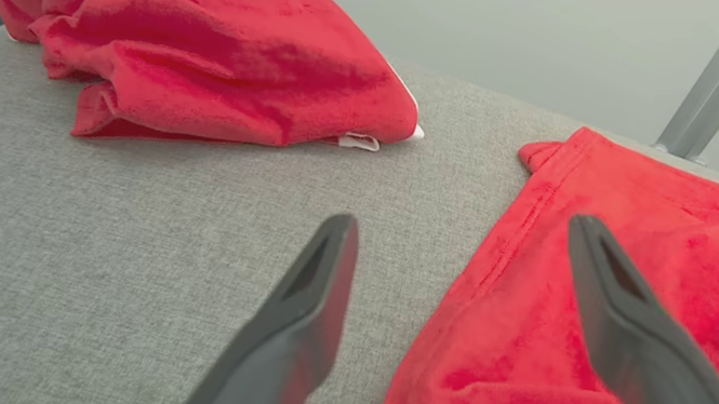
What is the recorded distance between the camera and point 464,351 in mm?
191

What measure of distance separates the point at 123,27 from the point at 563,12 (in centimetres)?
58.1

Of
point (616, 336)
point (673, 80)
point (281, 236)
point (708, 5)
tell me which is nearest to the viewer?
point (616, 336)

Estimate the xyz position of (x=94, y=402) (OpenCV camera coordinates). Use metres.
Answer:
(-0.082, 0.063, 0.178)

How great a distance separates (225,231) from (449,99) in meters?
0.211

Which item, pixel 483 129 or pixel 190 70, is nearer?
pixel 190 70

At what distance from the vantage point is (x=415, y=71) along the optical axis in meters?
0.424

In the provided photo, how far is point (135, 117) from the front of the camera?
23.6 cm

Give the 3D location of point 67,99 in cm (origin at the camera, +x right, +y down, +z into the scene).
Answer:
(-14.6, -5.2, 29.1)

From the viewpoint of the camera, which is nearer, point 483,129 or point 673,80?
point 483,129

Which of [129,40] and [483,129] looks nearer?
[129,40]

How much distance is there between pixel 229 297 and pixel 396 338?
67 millimetres

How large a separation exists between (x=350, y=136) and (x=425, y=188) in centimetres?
5.0

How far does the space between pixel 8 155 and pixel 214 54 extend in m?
0.100

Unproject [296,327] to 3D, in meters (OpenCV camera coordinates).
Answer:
(-0.009, 0.018, 0.079)

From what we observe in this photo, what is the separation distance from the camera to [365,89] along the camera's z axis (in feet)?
0.908

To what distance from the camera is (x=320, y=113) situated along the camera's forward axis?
0.274 metres

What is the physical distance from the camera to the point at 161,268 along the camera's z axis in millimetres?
219

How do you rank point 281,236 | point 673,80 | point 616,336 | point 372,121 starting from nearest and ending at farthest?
point 616,336 < point 281,236 < point 372,121 < point 673,80

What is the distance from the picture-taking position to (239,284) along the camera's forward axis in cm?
21.9

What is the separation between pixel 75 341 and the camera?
0.628ft

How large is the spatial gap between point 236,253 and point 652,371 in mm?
186

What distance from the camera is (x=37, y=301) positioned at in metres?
0.200
